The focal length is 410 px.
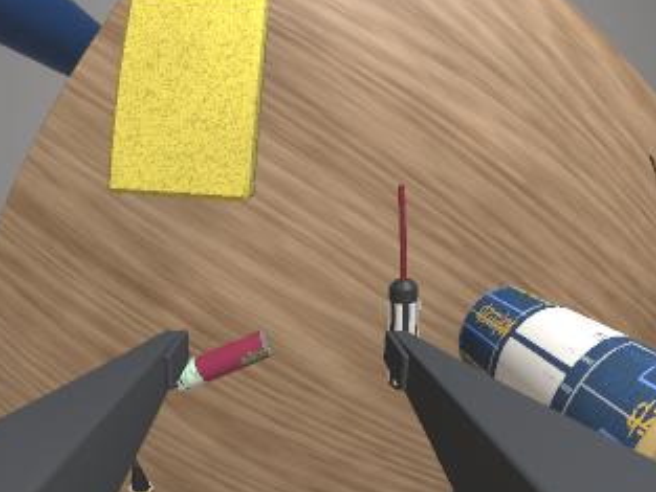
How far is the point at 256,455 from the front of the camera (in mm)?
210

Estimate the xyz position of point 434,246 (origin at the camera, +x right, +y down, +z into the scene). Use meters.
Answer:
(0.053, 0.000, 0.203)

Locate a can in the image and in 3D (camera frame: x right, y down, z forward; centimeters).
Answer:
(596, 375), at (8.8, 4.4, 11.2)

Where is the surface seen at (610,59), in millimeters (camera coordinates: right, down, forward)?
(182, -111, 200)

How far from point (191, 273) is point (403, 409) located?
0.134m

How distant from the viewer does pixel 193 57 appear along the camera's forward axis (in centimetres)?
14.3

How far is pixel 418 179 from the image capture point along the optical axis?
197mm

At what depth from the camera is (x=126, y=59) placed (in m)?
0.139

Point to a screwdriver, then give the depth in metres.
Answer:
(403, 289), 0.189 metres

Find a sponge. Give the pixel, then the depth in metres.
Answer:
[189, 93], 0.145 metres

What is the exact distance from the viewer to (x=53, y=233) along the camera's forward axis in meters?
0.180

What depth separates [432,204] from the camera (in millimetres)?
199

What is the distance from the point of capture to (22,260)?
0.180 meters

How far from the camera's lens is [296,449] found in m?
0.212

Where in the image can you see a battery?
(225, 361)
